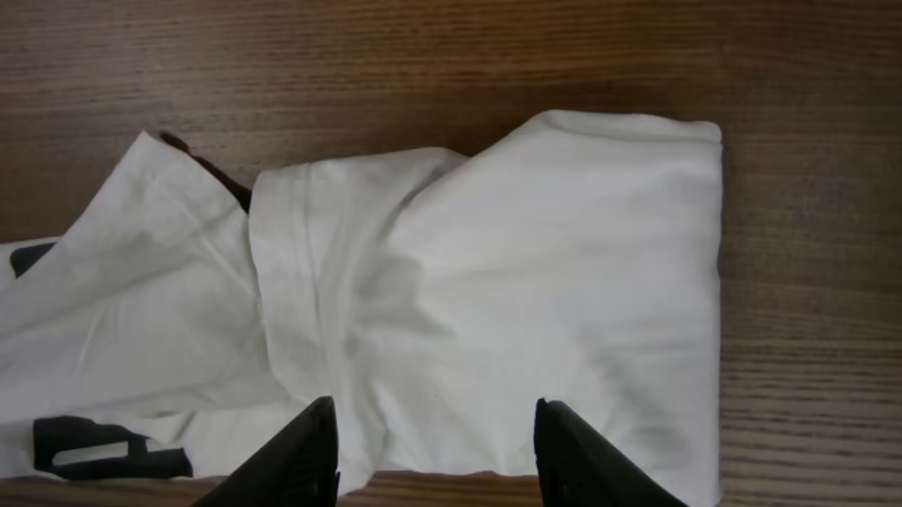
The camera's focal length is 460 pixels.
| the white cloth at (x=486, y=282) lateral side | Right |
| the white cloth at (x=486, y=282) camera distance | 19.0 cm |
